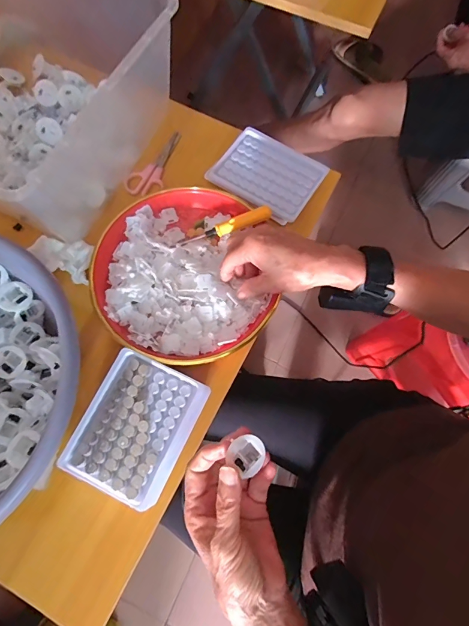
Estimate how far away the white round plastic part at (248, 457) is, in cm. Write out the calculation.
Edge pixels: (259, 438), (231, 467)
Actual span parallel to the image plane ≈ 3.1 cm
Span in pixels = √((259 - 231)² + (467 - 438)²) = 40 px
Focal length ≈ 360 px
Depth = focal length × actual span / span in pixels = 360 × 3.1 / 40 = 27.9 cm
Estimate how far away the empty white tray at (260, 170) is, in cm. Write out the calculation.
Edge pixels: (227, 149), (310, 199)
Actual span parallel to the image plane ≈ 12.7 cm
Span in pixels = √((310 - 227)² + (199 - 149)²) = 97 px
Depth = focal length × actual span / span in pixels = 360 × 12.7 / 97 = 47.1 cm
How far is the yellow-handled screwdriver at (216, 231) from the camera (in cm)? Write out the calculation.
Edge pixels: (171, 247), (271, 211)
Actual span parallel to the image plane ≈ 13.0 cm
Span in pixels = √((271 - 171)² + (247 - 211)²) = 106 px
Depth = focal length × actual span / span in pixels = 360 × 13.0 / 106 = 44.2 cm
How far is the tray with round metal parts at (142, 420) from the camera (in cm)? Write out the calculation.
Edge pixels: (168, 367), (101, 491)
Actual span parallel to the image plane ≈ 14.4 cm
Span in pixels = √((168 - 101)² + (491 - 367)²) = 141 px
Depth = focal length × actual span / span in pixels = 360 × 14.4 / 141 = 36.8 cm
